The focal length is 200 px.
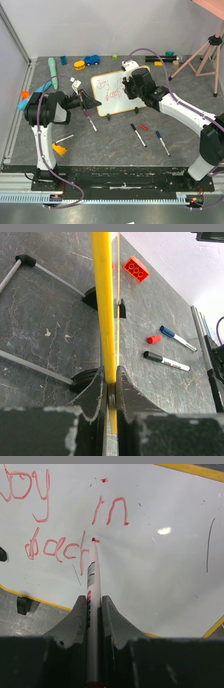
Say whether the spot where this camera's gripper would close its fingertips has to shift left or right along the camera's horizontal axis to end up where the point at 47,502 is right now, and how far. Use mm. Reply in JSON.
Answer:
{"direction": "left", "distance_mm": 50}

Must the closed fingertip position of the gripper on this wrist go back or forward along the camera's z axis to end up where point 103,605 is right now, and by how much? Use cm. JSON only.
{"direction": "back", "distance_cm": 2.6}

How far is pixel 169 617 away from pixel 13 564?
0.694 ft

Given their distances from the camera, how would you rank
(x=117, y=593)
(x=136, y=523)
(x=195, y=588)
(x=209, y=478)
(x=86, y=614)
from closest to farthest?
(x=86, y=614)
(x=209, y=478)
(x=136, y=523)
(x=195, y=588)
(x=117, y=593)

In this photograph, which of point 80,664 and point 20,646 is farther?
point 80,664

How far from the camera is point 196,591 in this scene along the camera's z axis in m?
0.226

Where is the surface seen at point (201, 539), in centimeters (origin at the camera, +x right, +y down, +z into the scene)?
(8.0, -3.3, 18.7)

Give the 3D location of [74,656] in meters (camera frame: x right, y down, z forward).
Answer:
(-0.011, 0.024, 0.059)

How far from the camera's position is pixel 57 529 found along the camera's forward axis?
206 millimetres

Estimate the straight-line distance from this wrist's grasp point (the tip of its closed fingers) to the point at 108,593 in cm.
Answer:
10.6

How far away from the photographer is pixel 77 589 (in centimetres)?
26.0

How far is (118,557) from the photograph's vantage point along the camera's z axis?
216 millimetres

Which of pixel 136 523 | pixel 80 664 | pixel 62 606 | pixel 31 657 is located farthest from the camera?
pixel 62 606

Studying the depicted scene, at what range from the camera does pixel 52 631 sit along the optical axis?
83 mm

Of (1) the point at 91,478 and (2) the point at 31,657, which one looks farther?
(1) the point at 91,478

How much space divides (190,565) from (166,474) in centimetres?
9.1

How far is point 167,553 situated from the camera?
0.202m

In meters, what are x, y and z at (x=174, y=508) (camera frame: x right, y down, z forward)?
(0.052, -0.057, 0.173)

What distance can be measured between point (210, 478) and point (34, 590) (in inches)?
9.35

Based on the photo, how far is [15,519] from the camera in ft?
0.679

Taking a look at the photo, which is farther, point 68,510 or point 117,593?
point 117,593

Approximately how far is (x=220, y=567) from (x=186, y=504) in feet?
0.245

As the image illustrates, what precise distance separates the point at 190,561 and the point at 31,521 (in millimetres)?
167

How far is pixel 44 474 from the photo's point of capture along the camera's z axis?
0.172 meters

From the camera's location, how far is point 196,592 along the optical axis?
228 mm

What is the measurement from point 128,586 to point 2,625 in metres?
0.210

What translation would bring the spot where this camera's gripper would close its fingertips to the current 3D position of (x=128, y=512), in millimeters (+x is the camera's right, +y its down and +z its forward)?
(26, -74, 33)
